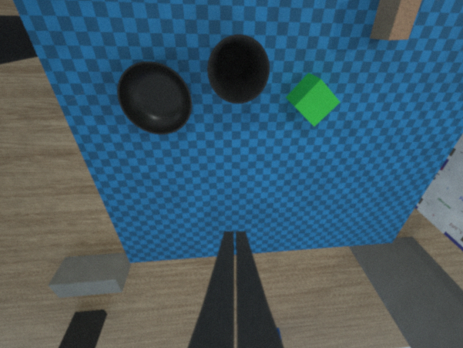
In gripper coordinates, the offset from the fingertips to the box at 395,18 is 236 millimeters to the right, 134 millimeters up and 300 millimeters forward.
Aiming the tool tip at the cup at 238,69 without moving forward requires 8 millimeters to the right and 67 millimeters up.
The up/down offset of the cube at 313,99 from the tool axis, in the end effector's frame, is 24 millimeters up.
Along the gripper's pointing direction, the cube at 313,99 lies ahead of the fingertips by 296 millimeters.
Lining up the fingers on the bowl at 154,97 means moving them 141 millimeters to the left and 22 millimeters up.
